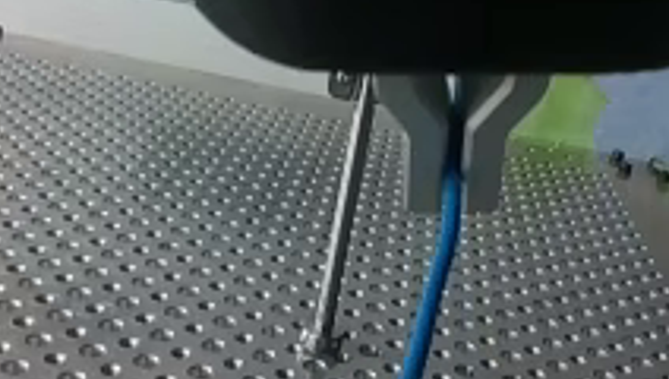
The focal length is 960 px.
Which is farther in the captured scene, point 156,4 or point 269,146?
point 156,4

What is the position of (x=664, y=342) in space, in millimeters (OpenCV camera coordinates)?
(157, 73, 453)

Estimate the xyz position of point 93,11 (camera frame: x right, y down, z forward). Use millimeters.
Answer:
(-309, -229, 1238)

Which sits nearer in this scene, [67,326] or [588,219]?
[67,326]

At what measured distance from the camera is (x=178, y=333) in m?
0.38

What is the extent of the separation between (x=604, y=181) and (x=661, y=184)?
54 mm

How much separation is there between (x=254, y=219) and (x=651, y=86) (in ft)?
2.11

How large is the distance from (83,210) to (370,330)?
16.1 centimetres

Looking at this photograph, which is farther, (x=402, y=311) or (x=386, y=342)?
(x=402, y=311)

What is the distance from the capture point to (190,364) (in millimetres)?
364

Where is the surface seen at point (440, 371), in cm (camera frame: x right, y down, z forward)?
(4.3, 7.4, 39.0)

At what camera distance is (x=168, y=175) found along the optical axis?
1.792 feet

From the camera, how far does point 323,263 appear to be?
46.9 cm

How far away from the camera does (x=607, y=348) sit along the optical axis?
0.43 m

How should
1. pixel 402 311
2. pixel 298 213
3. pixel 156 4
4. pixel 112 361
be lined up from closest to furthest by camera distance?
pixel 112 361 → pixel 402 311 → pixel 298 213 → pixel 156 4

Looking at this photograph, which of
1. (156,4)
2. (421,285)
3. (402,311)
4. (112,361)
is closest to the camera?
(112,361)

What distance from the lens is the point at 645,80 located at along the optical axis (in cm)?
102.1

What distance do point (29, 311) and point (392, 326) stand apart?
0.15m

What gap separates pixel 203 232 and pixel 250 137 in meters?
0.17

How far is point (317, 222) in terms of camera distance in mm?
518

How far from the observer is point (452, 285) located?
473 mm

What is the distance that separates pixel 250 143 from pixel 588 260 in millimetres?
228

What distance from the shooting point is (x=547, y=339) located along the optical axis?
435mm
